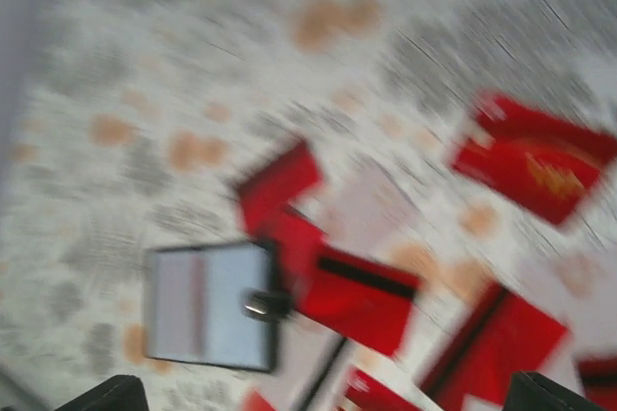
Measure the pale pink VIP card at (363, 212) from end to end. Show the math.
True size ≈ 6.5 cm
Edges: (330, 243), (396, 183)
Apparent size = √((396 - 330)² + (243 - 183)²) = 89 px
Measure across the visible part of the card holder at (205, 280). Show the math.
True size ≈ 10.1 cm
Edges: (213, 246), (213, 365)
Apparent size = 365 - 246 = 119 px
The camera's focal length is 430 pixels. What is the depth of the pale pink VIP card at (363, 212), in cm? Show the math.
Depth = focal length × true size / apparent size = 430 × 6.5 / 89 = 31.4 cm
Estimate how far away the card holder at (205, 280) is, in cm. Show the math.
Depth = focal length × true size / apparent size = 430 × 10.1 / 119 = 36.5 cm
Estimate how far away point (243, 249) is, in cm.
35.6
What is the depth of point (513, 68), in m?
0.270
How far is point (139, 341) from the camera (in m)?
0.425
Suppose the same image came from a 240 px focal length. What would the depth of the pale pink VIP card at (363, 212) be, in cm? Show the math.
Depth = focal length × true size / apparent size = 240 × 6.5 / 89 = 17.5 cm
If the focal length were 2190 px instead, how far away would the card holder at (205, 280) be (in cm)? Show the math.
Depth = focal length × true size / apparent size = 2190 × 10.1 / 119 = 185.9 cm
